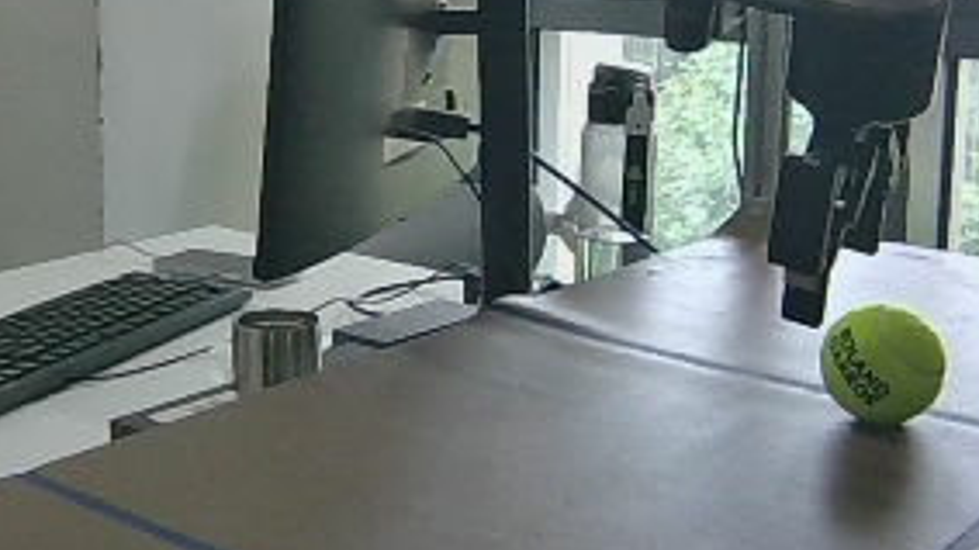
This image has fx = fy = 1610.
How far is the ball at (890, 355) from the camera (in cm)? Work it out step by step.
True size ≈ 6.5 cm
Endpoints: (841, 405), (924, 322)
Apparent size = √((924 - 841)² + (405 - 322)²) = 117 px
Distance from the camera = focal length · true size / apparent size = 1610 · 6.5 / 117 = 89.4 cm
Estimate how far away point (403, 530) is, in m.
0.759
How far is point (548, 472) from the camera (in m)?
0.830
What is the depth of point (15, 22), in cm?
252.2
